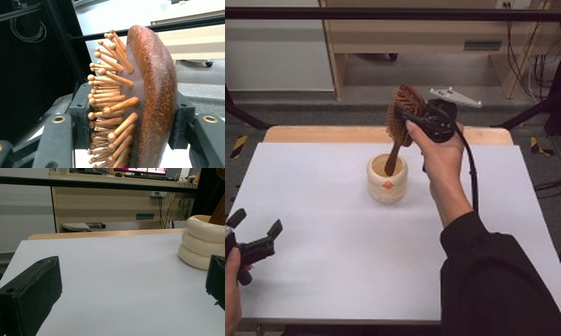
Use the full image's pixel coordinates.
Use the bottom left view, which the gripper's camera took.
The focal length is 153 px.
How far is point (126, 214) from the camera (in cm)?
154.7
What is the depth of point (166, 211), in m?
1.659
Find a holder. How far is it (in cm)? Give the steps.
Position in the image: (208, 241)
Endpoints: (200, 268), (214, 223)
Size in pixels = sqrt((214 - 200)^2 + (268 - 223)^2) = 47 px
Real size: about 9.4 cm
Distance = focal length * real size / size in pixels = 153 * 9.4 / 47 = 30.6 cm
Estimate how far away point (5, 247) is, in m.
1.286
